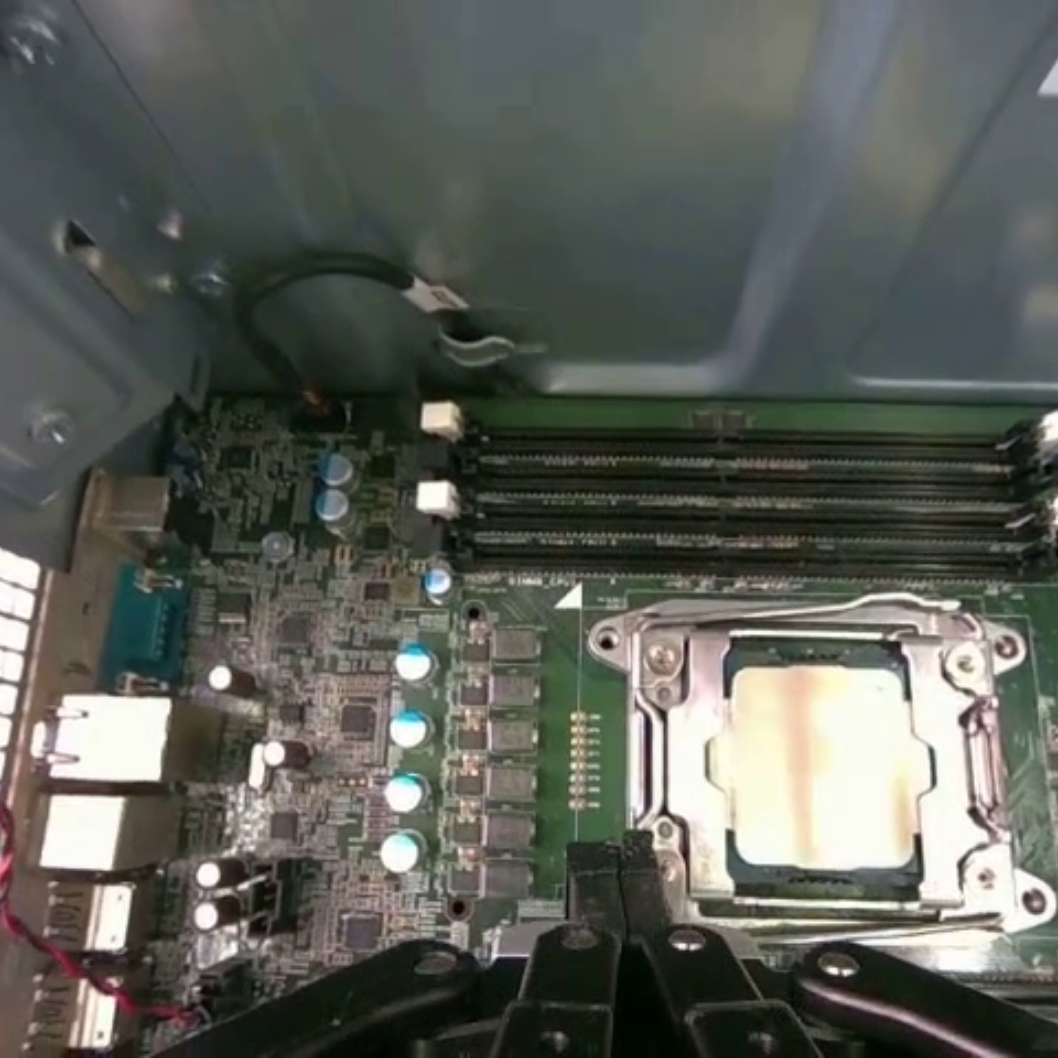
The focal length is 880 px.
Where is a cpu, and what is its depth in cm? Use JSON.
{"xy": [832, 768], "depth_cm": 19.1}
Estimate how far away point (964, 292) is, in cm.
17.9
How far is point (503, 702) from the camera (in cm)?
19.8
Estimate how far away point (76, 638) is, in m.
0.187
